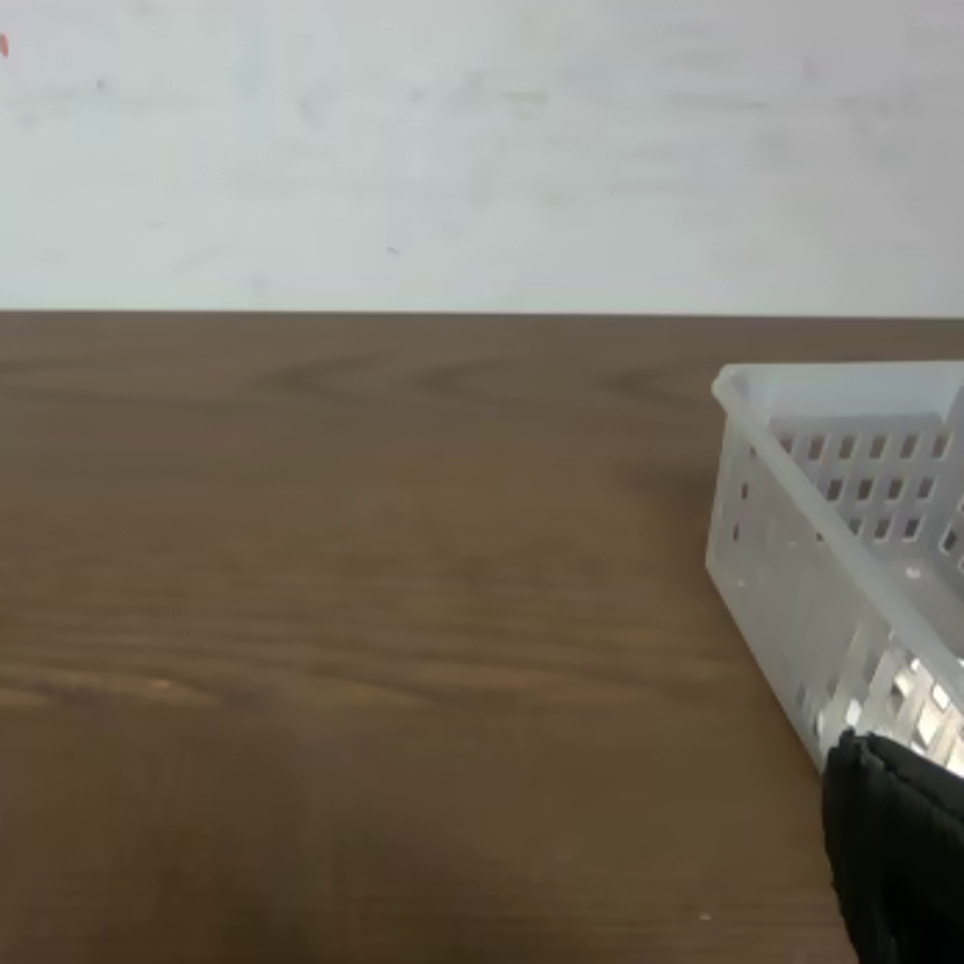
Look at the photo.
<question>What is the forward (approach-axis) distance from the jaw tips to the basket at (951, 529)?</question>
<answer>0.257 m.</answer>
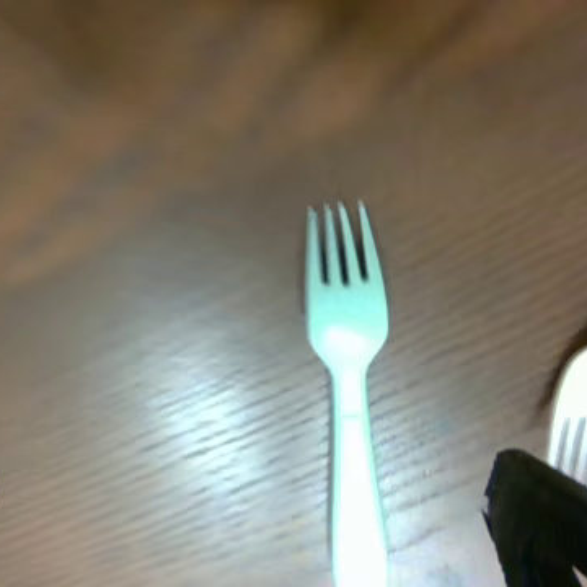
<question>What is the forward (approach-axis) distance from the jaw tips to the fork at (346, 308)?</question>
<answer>0.082 m.</answer>
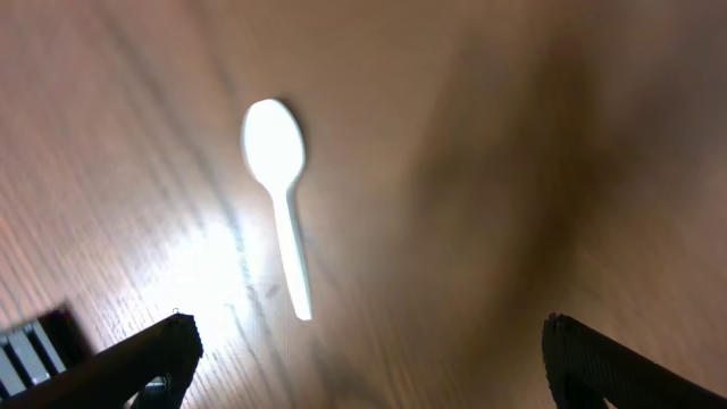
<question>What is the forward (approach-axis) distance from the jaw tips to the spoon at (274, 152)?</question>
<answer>0.190 m.</answer>
